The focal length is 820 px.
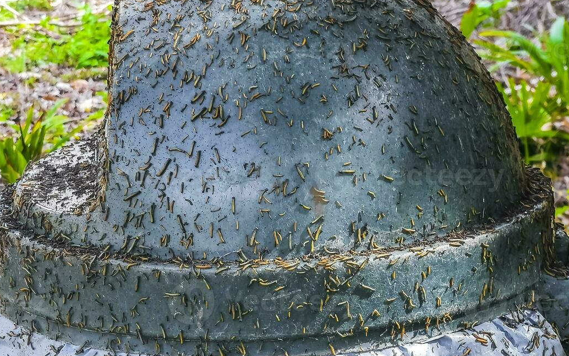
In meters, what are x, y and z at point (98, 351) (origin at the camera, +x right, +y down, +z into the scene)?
(-0.38, 0.35, 1.67)

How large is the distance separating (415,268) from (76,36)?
574 centimetres

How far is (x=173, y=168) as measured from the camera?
64.7 inches

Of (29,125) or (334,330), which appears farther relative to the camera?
(29,125)

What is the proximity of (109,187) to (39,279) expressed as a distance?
252 mm

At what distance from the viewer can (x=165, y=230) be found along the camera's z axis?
5.38ft

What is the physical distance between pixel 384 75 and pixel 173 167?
0.48 meters

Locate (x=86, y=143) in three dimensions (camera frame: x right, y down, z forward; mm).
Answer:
(-564, -98, 2328)

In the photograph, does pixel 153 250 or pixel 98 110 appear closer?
pixel 153 250

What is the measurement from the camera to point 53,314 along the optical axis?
172 cm

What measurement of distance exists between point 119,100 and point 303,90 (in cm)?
40

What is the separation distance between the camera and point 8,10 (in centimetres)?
682

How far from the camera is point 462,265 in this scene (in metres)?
1.71

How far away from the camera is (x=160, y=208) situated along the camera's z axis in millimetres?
1642

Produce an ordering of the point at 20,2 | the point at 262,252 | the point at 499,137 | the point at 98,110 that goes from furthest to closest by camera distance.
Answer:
1. the point at 20,2
2. the point at 98,110
3. the point at 499,137
4. the point at 262,252

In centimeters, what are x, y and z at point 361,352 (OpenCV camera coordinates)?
(15, 35, 164)

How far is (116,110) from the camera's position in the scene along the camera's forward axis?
1743 mm

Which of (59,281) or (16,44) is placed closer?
(59,281)

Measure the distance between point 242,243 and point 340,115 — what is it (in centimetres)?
33

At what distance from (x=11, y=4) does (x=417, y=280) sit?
689 cm

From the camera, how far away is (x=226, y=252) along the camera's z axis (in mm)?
1615

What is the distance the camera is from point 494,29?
248 inches

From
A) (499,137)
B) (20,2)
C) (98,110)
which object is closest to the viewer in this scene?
(499,137)
